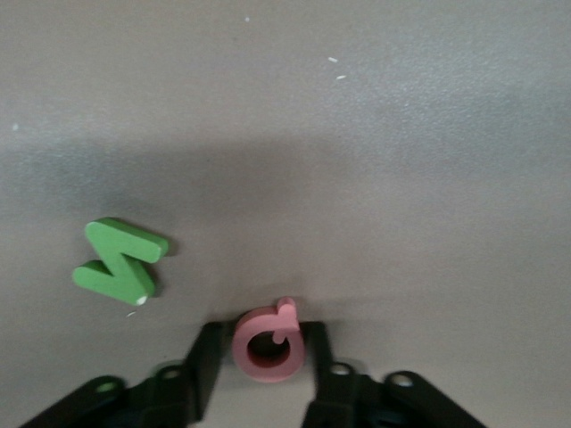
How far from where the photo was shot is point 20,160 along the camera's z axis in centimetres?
14.1

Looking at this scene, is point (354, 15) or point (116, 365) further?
point (116, 365)

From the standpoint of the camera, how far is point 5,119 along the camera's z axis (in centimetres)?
13.8

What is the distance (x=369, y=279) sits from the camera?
151mm

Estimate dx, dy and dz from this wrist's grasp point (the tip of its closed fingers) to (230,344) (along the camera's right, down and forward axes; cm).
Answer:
(-1.5, 0.0, -0.6)

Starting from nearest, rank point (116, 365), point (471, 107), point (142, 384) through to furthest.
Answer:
1. point (142, 384)
2. point (471, 107)
3. point (116, 365)

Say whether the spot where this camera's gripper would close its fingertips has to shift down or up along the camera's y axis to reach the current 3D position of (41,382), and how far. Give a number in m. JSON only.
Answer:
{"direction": "down", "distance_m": 0.019}

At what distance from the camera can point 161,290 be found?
0.501ft

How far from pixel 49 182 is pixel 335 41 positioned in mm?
130

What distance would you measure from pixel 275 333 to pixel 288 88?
102mm

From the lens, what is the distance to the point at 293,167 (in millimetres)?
142

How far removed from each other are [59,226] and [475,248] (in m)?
0.180

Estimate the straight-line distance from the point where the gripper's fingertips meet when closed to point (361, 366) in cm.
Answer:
4.7

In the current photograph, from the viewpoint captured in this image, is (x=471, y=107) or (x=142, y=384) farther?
(x=471, y=107)

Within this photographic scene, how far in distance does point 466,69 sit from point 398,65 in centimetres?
2.7

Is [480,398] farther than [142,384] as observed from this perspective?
Yes

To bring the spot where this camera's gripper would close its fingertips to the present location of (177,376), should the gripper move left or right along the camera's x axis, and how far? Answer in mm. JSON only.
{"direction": "left", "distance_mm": 26}

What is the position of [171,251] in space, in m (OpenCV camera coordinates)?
(-0.050, 0.015, 0.149)

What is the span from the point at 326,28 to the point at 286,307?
112 mm

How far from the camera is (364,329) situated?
156 mm

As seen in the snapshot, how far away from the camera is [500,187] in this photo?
143mm

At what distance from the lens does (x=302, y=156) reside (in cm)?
14.1

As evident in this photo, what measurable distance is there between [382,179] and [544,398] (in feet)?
0.439

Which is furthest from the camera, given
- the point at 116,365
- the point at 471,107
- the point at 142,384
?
the point at 116,365

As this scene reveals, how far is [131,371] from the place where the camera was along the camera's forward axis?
161 millimetres

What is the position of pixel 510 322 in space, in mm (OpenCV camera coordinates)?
(102, 49, 156)

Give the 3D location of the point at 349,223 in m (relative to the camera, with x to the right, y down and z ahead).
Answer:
(0.026, 0.003, 0.146)
